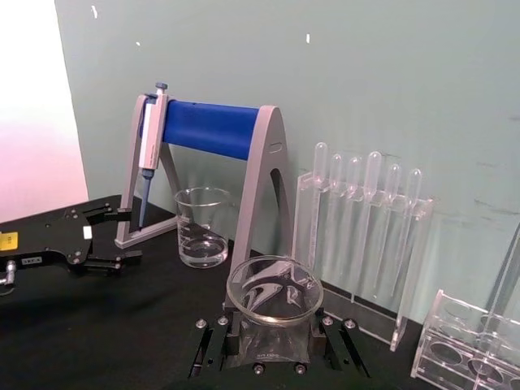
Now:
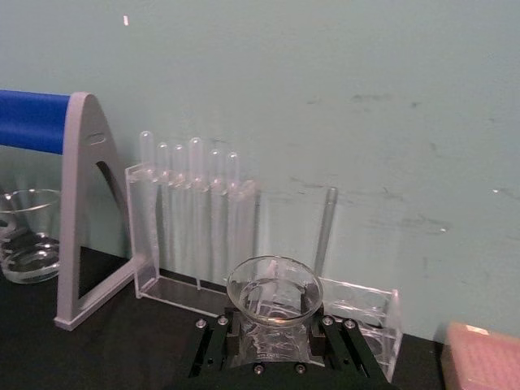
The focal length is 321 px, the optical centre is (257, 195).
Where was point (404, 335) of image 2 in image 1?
out of view
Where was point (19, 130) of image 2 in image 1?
[212, 137]
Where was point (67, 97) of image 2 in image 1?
[256, 109]
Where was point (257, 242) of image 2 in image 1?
[422, 265]
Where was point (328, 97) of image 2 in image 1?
out of view
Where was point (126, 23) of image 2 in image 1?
[307, 41]
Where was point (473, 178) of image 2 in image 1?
out of view
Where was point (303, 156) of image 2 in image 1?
[496, 177]
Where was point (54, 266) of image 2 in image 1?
[215, 257]
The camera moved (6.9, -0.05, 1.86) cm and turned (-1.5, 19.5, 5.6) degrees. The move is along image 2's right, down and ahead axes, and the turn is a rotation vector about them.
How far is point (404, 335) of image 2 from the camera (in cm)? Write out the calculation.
Match in image 1: out of view, so can't triangulate
Estimated depth ≈ 40.7 cm
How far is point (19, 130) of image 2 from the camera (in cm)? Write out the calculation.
Match in image 1: (212, 137)
Lens distortion: small
Without the rotation = (212, 137) rotated by (1.5, -19.5, -5.6) degrees = (83, 132)
Parallax in x = 83 − 19 = 64 px
Pixels from centre = 83 − 257 = -174 px
Depth = (focal length × move right − pixels from centre × move ahead) ÷ parallax = (321 × 6.9 − (-174) × 1.86) ÷ 64 = (2214.9 − (-323.64)) ÷ 64 = 2538.54 ÷ 64 = 39.7 cm
